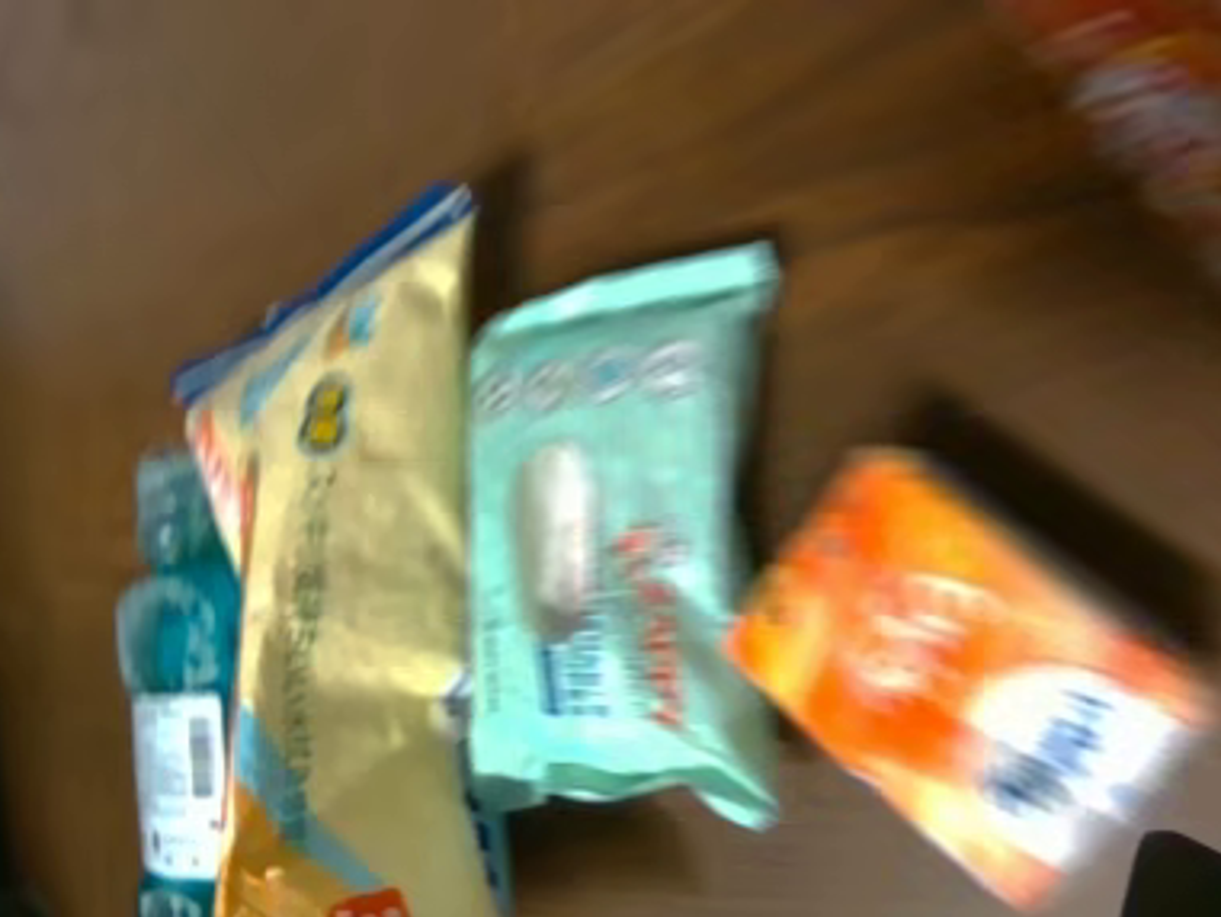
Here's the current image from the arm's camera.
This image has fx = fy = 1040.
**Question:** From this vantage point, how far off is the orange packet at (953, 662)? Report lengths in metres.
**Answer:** Relative to the camera, the orange packet at (953, 662) sits at a depth of 0.180 metres.

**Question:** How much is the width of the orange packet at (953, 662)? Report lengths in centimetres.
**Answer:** The physical width of the orange packet at (953, 662) comes out to 5.0 centimetres.

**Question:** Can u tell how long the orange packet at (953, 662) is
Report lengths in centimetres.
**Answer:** The estimated length of the orange packet at (953, 662) is 7.3 centimetres.

